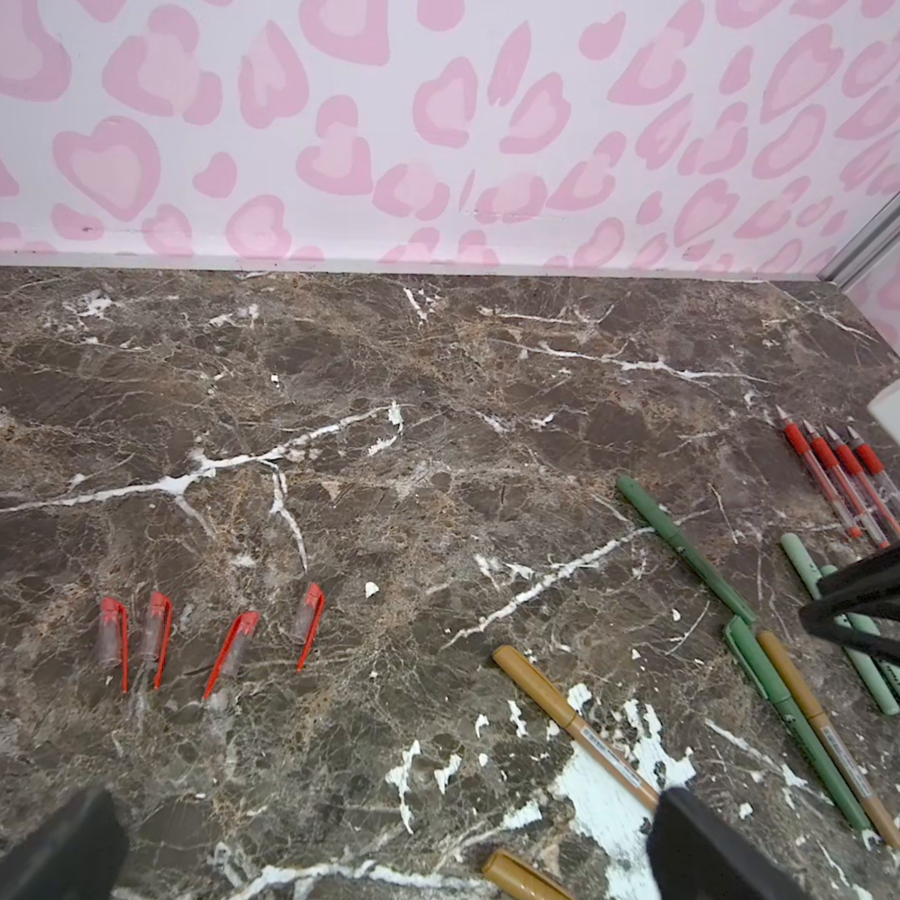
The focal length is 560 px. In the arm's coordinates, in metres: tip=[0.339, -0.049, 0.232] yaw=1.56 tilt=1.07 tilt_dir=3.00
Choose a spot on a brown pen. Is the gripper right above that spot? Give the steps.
Brown pen: at (775, 650)
Where the gripper would land: (268, 872)
Offset right in the picture ≈ 0.350 m
Offset up in the picture ≈ 0.128 m
Picture right, in the arm's axes = (cos(yaw), sin(yaw)) = (cos(1.56), sin(1.56)) = (0.011, 1.000)
Picture up, in the arm's axes = (-sin(yaw), cos(yaw)) = (-1.000, 0.011)
Move = offset right × picture right + offset up × picture up = 0.350 × (0.011, 1.000) + 0.128 × (-1.000, 0.011) = (-0.124, 0.351) m
Goal = tip + move = (0.339, -0.049) + (-0.124, 0.351) = (0.215, 0.302) m
Length of the move = √((-0.124)² + 0.351²) = 0.372 m
Lined up (within 0.02 m)? 0.372 ≥ 0.02, so no
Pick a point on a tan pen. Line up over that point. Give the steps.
Tan pen: at (509, 872)
Where the gripper would land: (268, 872)
Offset right in the picture ≈ 0.123 m
Offset up in the picture ≈ 0.000 m
Picture right, in the arm's axes = (cos(yaw), sin(yaw)) = (cos(1.56), sin(1.56)) = (0.011, 1.000)
Picture up, in the arm's axes = (-sin(yaw), cos(yaw)) = (-1.000, 0.011)
Move = offset right × picture right + offset up × picture up = 0.123 × (0.011, 1.000) + 0.000 × (-1.000, 0.011) = (0.001, 0.123) m
Goal = tip + move = (0.339, -0.049) + (0.001, 0.123) = (0.340, 0.074) m
Length of the move = √(0.001² + 0.123²) = 0.123 m
Lined up to begin with (within 0.02 m)? 0.123 ≥ 0.02, so no
